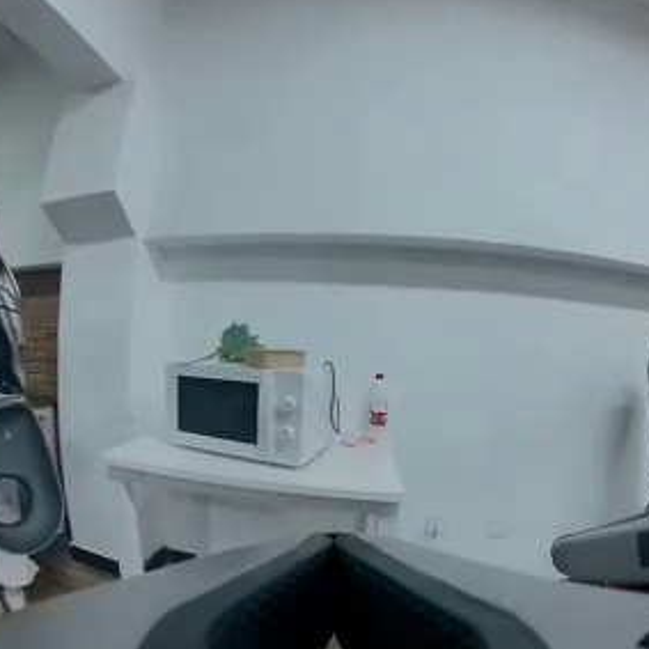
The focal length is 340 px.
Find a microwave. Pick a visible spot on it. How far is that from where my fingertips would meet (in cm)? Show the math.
Where the fingertips would meet: pixel (353, 529), depth: about 11.0 cm
Microwave: pixel (274, 416), depth: about 84.4 cm
Ahead = object depth - fingertip depth = 84.4 - 11.0 = 73.4 cm
Right of the fingertips: about -14.4 cm
Down from the fingertips: about 6.0 cm
Distance = sqrt(ahead^2 + right^2 + down^2) = sqrt(73.4^2 + (-14.4)^2 + 6.0^2) = 75.0 cm
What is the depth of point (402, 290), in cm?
128.5
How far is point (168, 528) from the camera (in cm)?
148.2
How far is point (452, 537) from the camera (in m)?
1.325
